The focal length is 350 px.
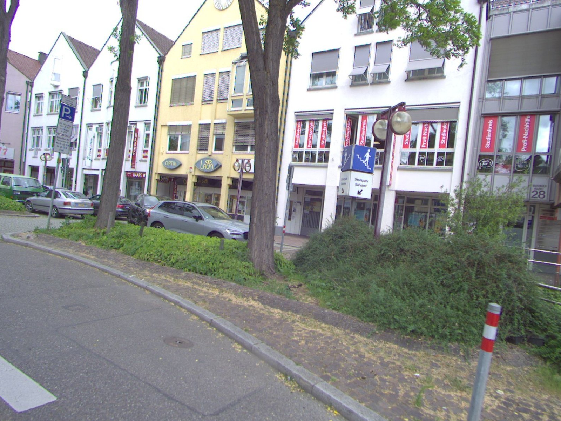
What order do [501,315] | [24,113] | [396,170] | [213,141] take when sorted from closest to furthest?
[501,315]
[396,170]
[213,141]
[24,113]

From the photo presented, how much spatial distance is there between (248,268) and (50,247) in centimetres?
507

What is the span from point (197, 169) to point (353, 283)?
1995cm

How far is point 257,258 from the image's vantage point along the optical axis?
7.26 m

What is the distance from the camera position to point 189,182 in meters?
24.6

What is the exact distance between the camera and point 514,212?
10.5 meters

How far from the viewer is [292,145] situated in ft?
66.9

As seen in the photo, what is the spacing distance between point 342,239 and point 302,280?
1.87m

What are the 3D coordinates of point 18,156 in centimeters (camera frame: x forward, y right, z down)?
(4060, -2982, -590)

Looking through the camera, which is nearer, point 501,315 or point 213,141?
point 501,315

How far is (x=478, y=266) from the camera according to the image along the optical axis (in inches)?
189

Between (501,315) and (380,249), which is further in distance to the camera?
(380,249)

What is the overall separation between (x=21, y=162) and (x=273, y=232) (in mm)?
44754

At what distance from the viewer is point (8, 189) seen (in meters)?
20.5

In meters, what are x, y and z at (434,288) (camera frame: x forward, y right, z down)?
(4.93, 2.24, 1.08)

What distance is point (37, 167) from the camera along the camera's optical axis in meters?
40.5

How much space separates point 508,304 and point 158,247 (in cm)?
649

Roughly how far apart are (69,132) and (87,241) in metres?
3.59

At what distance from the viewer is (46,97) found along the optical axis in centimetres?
3615

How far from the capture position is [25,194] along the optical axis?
2085 centimetres

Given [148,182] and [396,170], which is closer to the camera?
[396,170]

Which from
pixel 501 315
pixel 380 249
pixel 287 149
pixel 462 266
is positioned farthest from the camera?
pixel 287 149

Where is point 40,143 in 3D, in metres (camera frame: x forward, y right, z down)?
(36.74, -24.77, -6.64)
